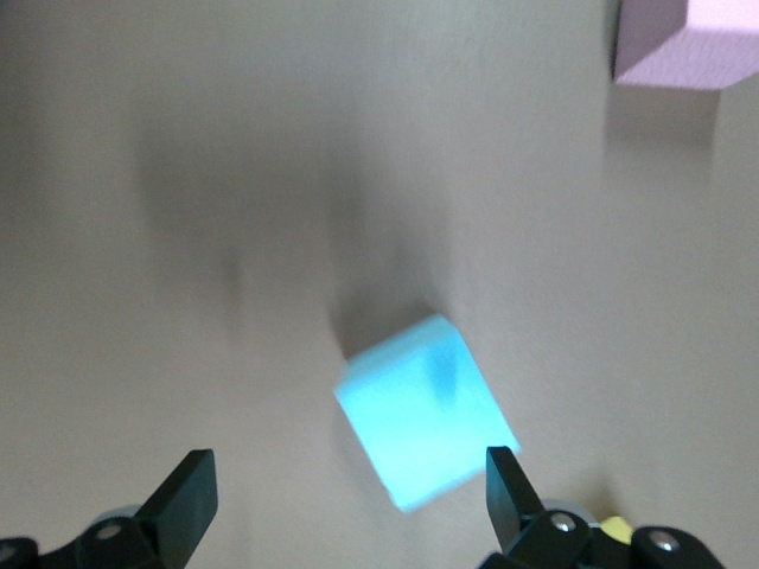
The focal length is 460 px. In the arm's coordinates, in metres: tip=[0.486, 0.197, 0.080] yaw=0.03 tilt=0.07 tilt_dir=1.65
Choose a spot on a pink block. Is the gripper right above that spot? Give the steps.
Pink block: pixel (686, 44)
Spot straight below the gripper: (355, 430)
Gap right in the image ≈ 0.151 m
Gap up in the image ≈ 0.165 m
Image right, in the arm's axes = (cos(yaw), sin(yaw)) = (cos(0.03), sin(0.03)) = (1.000, 0.030)
Image up, in the arm's axes = (-sin(yaw), cos(yaw)) = (-0.030, 1.000)
Move = gap right × image right + gap up × image up = 0.151 × (1.000, 0.030) + 0.165 × (-0.030, 1.000) = (0.146, 0.170) m
Target = tip + move = (0.486, 0.197) + (0.146, 0.170) = (0.632, 0.367) m
Length of the move = √(0.146² + 0.170²) = 0.224 m
Lined up (within 0.02 m)? 0.224 ≥ 0.02, so no
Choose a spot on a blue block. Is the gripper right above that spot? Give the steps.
Blue block: pixel (420, 408)
Spot straight below the gripper: (355, 430)
Gap right in the image ≈ 0.026 m
Gap up in the image ≈ 0.008 m
Image right, in the arm's axes = (cos(yaw), sin(yaw)) = (cos(0.03), sin(0.03)) = (1.000, 0.030)
Image up, in the arm's axes = (-sin(yaw), cos(yaw)) = (-0.030, 1.000)
Move = gap right × image right + gap up × image up = 0.026 × (1.000, 0.030) + 0.008 × (-0.030, 1.000) = (0.026, 0.009) m
Target = tip + move = (0.486, 0.197) + (0.026, 0.009) = (0.512, 0.206) m
Length of the move = √(0.026² + 0.009²) = 0.028 m
Lined up (within 0.02 m)? 0.028 ≥ 0.02, so no
